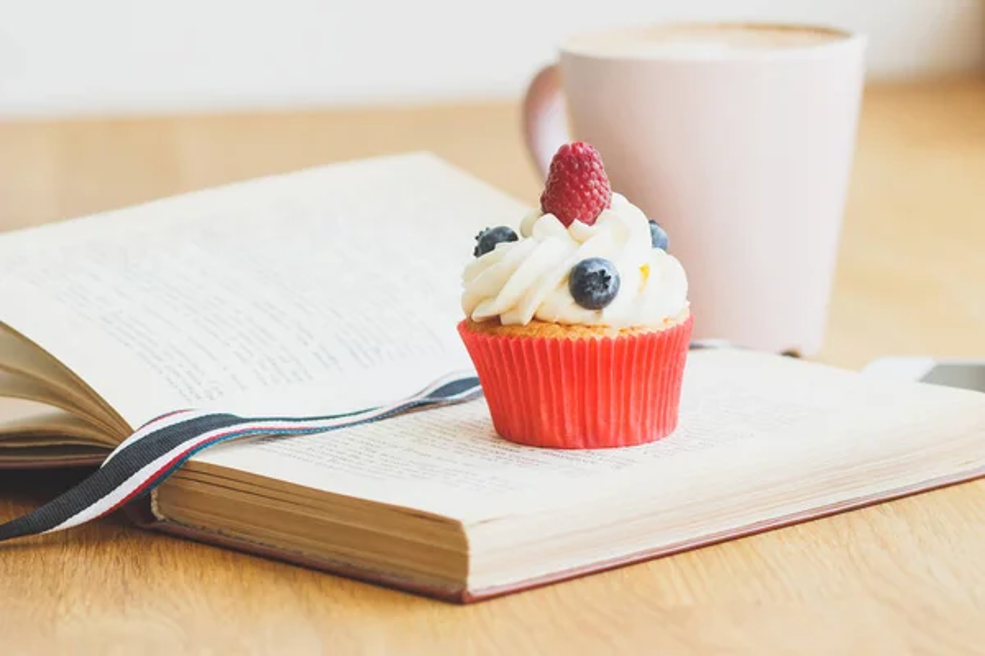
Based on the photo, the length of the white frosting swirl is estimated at 62 millimetres.
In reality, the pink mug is 94 millimetres wide.
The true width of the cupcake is 65 millimetres.
